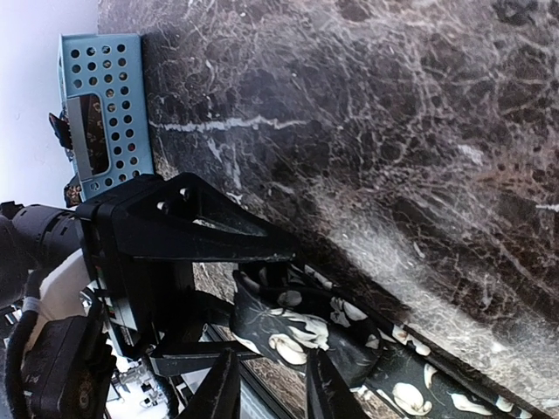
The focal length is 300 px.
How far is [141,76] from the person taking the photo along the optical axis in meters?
0.263

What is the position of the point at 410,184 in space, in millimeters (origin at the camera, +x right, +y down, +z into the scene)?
(48, -9, 96)

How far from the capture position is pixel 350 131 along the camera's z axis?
109mm

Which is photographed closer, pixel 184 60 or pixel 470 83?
pixel 470 83

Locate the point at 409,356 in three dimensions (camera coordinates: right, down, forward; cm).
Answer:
(5.7, 6.1, 10.5)

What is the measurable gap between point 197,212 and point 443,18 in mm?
143

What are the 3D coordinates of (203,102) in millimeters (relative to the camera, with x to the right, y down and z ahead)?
(-46, -73, 190)

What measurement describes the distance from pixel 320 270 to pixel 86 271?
0.122 meters

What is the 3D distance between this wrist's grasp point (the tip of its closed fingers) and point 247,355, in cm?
6.2

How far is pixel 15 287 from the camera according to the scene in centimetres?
12.9

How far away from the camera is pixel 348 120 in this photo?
0.355 ft

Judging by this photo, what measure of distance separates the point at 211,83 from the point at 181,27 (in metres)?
0.063

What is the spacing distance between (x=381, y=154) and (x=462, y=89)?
0.125ft

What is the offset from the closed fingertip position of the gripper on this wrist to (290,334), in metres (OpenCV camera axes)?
(0.008, 0.002, 0.028)

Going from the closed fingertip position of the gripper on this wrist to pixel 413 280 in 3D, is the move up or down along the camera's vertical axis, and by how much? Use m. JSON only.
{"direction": "up", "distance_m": 0.025}

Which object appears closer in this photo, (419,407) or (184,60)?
(419,407)

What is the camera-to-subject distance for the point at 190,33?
0.177 metres

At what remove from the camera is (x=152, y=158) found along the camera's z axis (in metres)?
0.303

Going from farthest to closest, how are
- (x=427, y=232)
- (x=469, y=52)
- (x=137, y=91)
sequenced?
(x=137, y=91) > (x=427, y=232) > (x=469, y=52)

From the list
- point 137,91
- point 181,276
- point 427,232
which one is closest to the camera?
point 427,232

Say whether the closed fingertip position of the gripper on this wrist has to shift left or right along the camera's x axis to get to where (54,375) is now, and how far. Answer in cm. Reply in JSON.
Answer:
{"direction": "left", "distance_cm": 7.2}

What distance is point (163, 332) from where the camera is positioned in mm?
155

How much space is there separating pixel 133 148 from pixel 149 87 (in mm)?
65

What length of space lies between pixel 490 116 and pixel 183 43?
0.652ft

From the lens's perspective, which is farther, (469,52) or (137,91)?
(137,91)

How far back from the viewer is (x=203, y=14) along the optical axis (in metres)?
0.159

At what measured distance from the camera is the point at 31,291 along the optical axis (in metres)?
0.100
